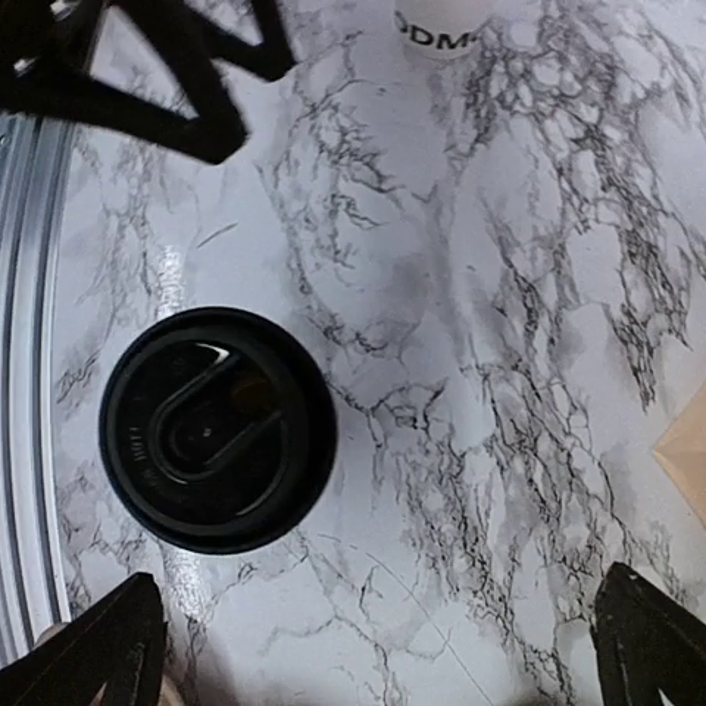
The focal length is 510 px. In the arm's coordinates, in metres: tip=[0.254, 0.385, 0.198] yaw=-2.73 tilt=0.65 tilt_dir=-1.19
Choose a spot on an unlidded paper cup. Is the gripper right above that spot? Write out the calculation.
Unlidded paper cup: pixel (441, 28)
Where the gripper would land: (372, 508)
Gap right in the picture: about 0.050 m
Gap up in the picture: about 0.304 m
Picture right, in the arm's axes = (cos(yaw), sin(yaw)) = (cos(-2.73), sin(-2.73)) = (-0.916, -0.400)
Picture up, in the arm's axes = (-sin(yaw), cos(yaw)) = (0.400, -0.916)
Move = gap right * picture right + gap up * picture up = 0.050 * (-0.916, -0.400) + 0.304 * (0.400, -0.916) = (0.076, -0.298) m
Target = tip + move = (0.254, 0.385) + (0.076, -0.298) = (0.330, 0.087) m
Distance to move = sqrt(0.076^2 + (-0.298)^2) = 0.308 m
Lined up (within 0.02 m)? 0.308 >= 0.02, so no
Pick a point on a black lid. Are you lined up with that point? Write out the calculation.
Black lid: pixel (219, 415)
Where the gripper would land: (372, 508)
Gap right in the picture: about -0.052 m
Gap up in the picture: about 0.043 m
Picture right, in the arm's axes = (cos(yaw), sin(yaw)) = (cos(-2.73), sin(-2.73)) = (-0.916, -0.400)
Picture up, in the arm's axes = (-sin(yaw), cos(yaw)) = (0.400, -0.916)
Move = gap right * picture right + gap up * picture up = -0.052 * (-0.916, -0.400) + 0.043 * (0.400, -0.916) = (0.065, -0.019) m
Target = tip + move = (0.254, 0.385) + (0.065, -0.019) = (0.319, 0.366) m
Distance to move = sqrt(0.065^2 + (-0.019)^2) = 0.068 m
Lined up (within 0.02 m)? 0.068 >= 0.02, so no
